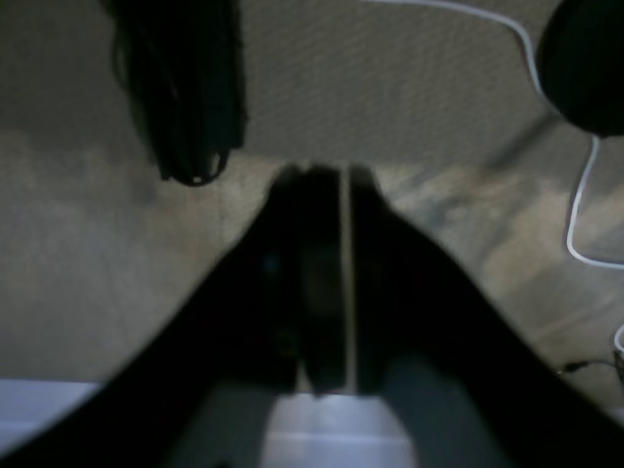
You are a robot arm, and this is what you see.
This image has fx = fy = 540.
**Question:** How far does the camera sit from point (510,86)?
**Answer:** 50.1 cm.

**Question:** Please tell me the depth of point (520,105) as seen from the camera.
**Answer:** 51.4 cm.

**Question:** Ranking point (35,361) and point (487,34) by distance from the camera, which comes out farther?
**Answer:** Point (35,361).

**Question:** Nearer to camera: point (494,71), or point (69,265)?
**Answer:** Point (494,71).

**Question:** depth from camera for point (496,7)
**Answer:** 45.6 cm.

